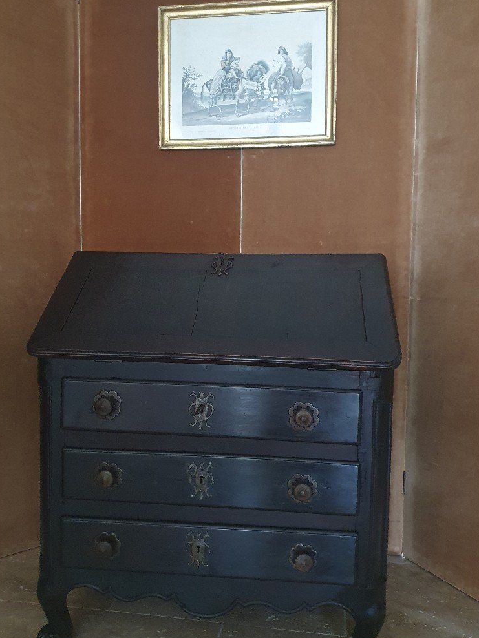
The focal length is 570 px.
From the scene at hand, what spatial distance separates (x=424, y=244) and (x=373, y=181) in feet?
1.24

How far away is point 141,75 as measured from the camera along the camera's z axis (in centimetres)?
275

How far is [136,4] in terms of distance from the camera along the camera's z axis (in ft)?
8.92

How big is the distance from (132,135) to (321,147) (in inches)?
36.8

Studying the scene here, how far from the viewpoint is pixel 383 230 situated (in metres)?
2.68

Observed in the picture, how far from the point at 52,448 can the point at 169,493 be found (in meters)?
0.43

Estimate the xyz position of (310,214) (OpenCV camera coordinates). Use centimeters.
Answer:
(34, -50, 271)

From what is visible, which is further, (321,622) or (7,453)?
(7,453)

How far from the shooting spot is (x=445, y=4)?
2.47 m

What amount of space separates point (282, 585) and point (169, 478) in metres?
0.51

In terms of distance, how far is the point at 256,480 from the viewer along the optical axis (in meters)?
1.85

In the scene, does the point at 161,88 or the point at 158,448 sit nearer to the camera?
the point at 158,448

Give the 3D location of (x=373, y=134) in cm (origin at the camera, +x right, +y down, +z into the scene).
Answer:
(63, -86, 265)

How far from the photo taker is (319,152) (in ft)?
8.81

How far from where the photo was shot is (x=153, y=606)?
234 centimetres

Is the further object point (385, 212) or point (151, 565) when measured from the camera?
point (385, 212)

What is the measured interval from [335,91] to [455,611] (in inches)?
91.1

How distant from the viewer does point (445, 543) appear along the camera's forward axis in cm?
257

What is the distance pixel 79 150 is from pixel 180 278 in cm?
116

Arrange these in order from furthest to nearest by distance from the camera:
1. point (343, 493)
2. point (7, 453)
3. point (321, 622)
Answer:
point (7, 453) → point (321, 622) → point (343, 493)

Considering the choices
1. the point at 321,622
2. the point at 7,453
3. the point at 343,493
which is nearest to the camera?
the point at 343,493

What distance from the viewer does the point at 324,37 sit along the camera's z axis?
2608 mm

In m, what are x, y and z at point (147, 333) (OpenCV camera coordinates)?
(-0.31, 0.05, 1.91)
